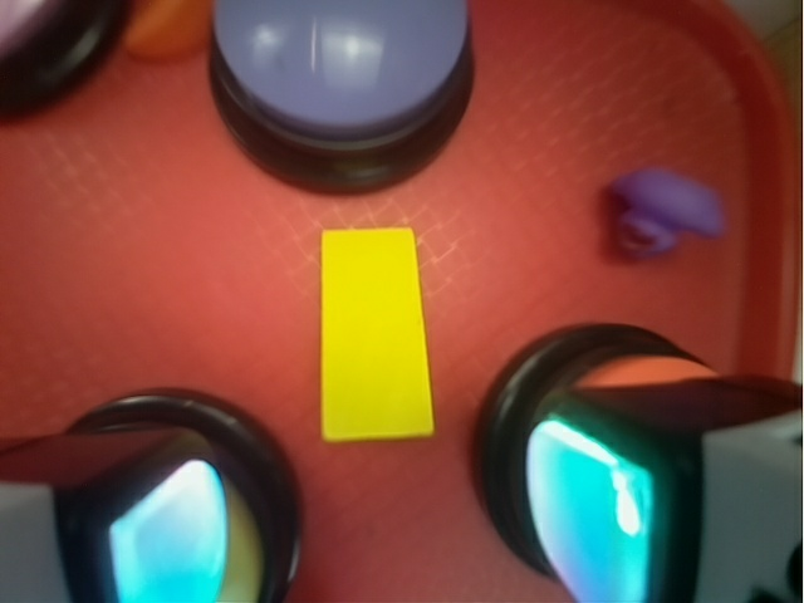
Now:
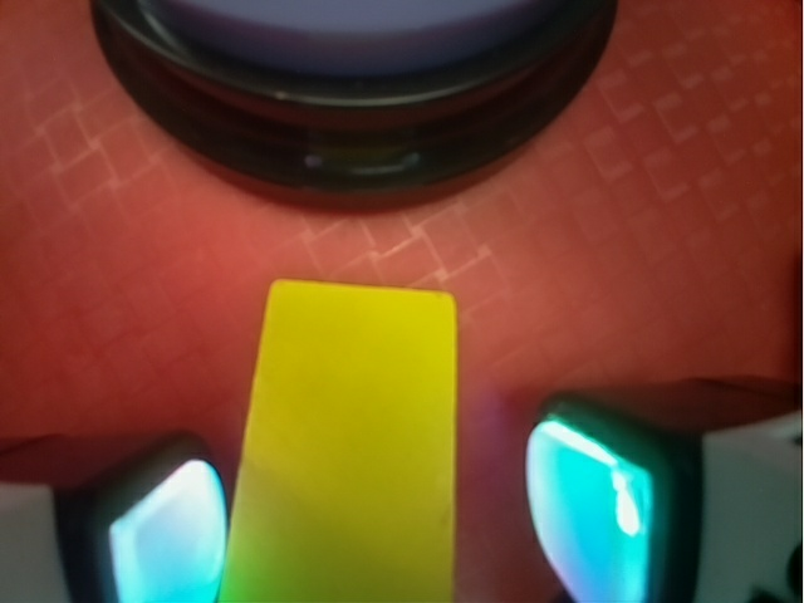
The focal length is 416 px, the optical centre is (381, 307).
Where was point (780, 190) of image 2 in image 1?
[586, 155]
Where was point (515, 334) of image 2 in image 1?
[445, 246]
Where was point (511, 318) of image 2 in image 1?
[442, 238]
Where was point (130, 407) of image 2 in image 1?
[255, 303]
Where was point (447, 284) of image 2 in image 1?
[408, 224]
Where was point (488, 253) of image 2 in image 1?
[426, 207]
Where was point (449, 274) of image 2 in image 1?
[408, 220]
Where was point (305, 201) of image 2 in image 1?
[333, 191]
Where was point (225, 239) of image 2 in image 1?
[295, 214]
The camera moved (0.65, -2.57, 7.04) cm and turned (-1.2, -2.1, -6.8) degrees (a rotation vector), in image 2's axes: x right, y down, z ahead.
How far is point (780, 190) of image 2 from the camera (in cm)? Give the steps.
Same point in image 1: (586, 155)
Lens distortion: too large to triangulate
Depth by eye ≈ 7.5 cm
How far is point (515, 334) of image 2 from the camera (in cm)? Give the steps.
Same point in image 1: (445, 246)
Lens distortion: small
With the camera's turn undone = (445, 246) rotated by (1.2, 2.1, 6.8) degrees = (468, 246)
Parallax in y = 246 - 334 = -88 px
Pixels from centre = 246 - 307 = -61 px
Depth = (focal length * move down - pixels from centre * move ahead) / parallax = (416 * (-2.57) - (-61) * 7.04) / (-88) = (-1069.12 - (-429.44)) / (-88) = -639.68 / (-88) = 7.3 cm
